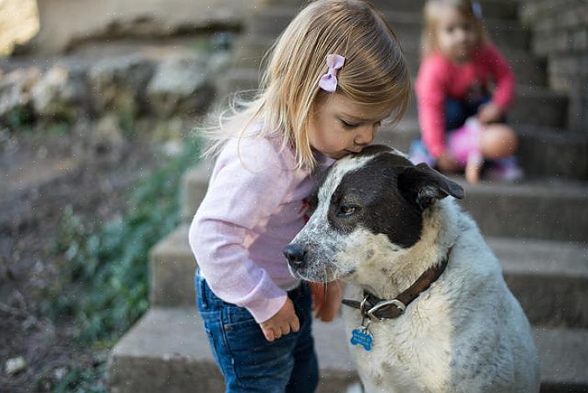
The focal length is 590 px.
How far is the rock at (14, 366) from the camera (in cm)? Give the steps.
Endpoints: (4, 365), (26, 365)
Actual size: about 11.1 cm
Apparent size = 26 - 4 = 22 px
Depth = focal length * actual size / apparent size = 590 * 11.1 / 22 = 297.7 cm
